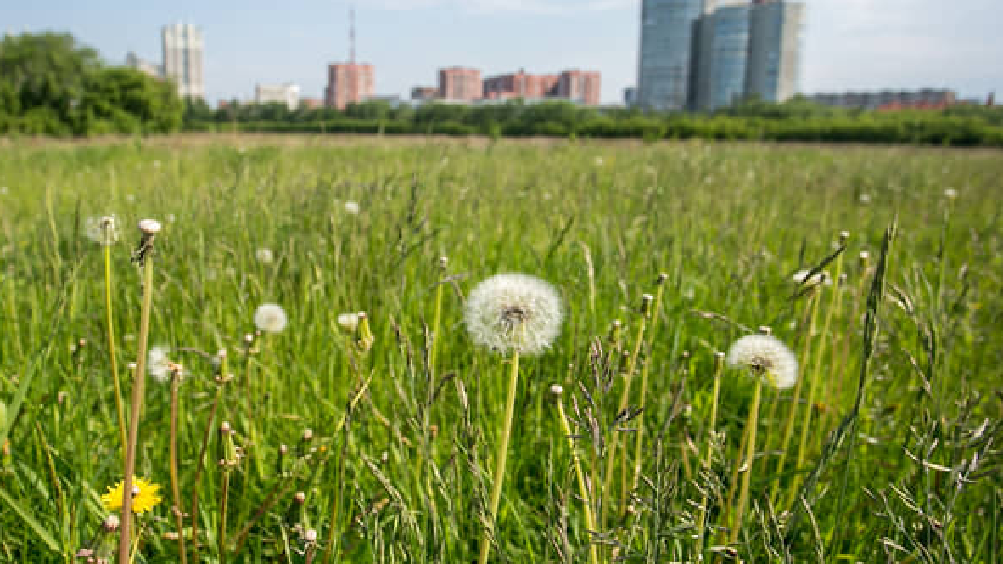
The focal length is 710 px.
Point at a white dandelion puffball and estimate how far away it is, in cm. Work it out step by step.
Pixel: (513, 313)
Endpoints: (465, 311), (560, 316)
Size in the image = sqrt((560 - 465)^2 + (316 - 311)^2) = 95 px
Actual size ≈ 4.7 cm
Depth = focal length * actual size / size in the image = 710 * 4.7 / 95 = 35.1 cm
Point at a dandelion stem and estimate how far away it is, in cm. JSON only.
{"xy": [179, 508], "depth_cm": 36.8}
